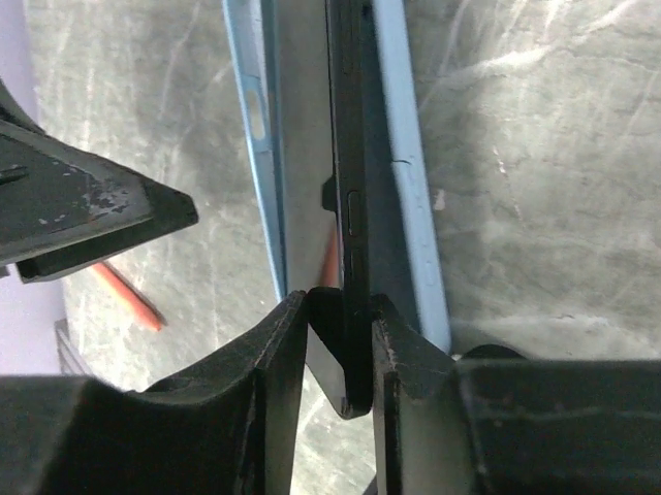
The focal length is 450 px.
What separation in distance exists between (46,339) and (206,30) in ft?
1.57

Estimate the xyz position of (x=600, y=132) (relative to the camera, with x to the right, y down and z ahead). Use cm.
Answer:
(6.3, -2.7, 10.0)

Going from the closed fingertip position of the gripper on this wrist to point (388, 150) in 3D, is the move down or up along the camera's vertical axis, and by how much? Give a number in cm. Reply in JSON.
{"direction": "up", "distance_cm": 4.6}

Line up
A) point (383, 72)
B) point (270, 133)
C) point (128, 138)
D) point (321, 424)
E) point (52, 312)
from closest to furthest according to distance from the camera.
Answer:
1. point (383, 72)
2. point (270, 133)
3. point (321, 424)
4. point (128, 138)
5. point (52, 312)

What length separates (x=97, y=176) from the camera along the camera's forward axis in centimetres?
14.0

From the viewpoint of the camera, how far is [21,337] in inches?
20.18

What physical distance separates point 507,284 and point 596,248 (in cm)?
2.6

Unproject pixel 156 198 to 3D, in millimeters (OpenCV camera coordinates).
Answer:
(-72, -21, 191)

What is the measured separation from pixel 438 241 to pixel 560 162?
4.3 centimetres

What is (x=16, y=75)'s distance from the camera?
1.299 feet

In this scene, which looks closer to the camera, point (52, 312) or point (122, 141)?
point (122, 141)

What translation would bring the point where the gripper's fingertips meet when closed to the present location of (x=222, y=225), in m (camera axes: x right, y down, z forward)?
(-0.057, -0.029, 0.078)

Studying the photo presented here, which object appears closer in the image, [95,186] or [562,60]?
[562,60]

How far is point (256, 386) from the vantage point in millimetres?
77

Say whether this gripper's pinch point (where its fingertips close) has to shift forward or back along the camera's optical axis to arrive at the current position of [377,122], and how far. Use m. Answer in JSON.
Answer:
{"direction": "back", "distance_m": 0.022}

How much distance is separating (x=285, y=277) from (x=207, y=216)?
0.279 feet

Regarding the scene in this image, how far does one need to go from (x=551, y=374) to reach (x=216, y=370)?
2.47 inches

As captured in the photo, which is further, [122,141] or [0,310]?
[0,310]

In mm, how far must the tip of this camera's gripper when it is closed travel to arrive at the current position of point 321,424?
85

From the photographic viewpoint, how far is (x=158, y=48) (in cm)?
23.3

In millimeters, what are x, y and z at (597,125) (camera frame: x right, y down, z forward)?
(62, -28, 100)

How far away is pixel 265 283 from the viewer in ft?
0.69

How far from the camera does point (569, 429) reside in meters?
0.03

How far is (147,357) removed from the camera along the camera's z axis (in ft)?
1.15

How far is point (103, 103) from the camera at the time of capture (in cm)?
29.8

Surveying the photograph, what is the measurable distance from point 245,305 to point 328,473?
90 mm

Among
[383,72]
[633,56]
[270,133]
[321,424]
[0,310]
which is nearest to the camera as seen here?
[633,56]
